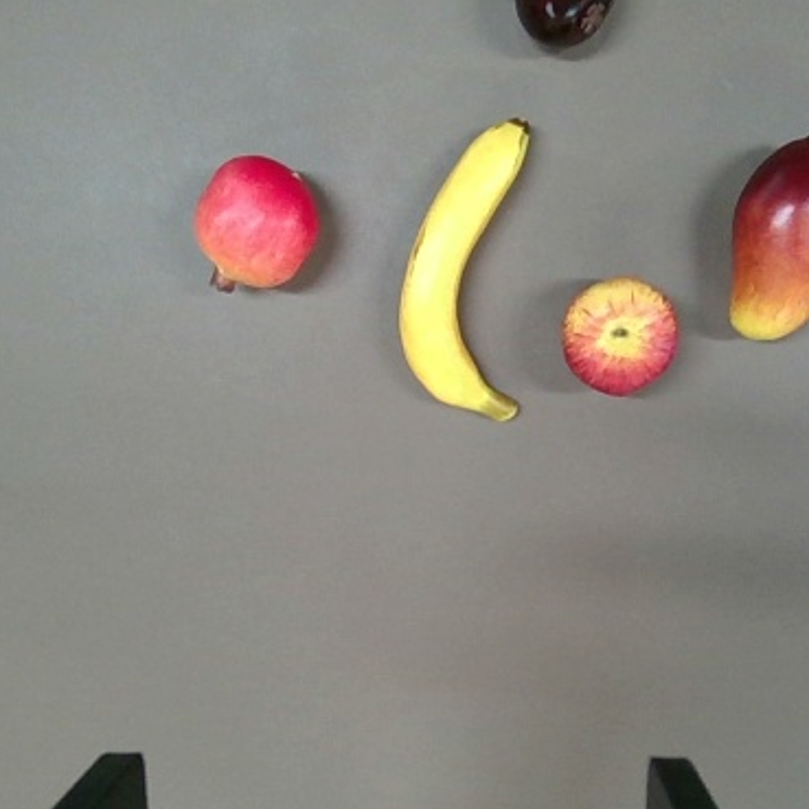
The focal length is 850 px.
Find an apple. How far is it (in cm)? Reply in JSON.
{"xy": [621, 334], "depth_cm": 51.2}
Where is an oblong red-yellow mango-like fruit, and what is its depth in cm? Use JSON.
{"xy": [796, 198], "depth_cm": 49.6}
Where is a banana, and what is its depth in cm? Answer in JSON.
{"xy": [483, 174], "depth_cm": 52.9}
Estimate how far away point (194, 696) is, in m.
0.661
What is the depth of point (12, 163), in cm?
58.5
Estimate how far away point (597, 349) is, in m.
0.516
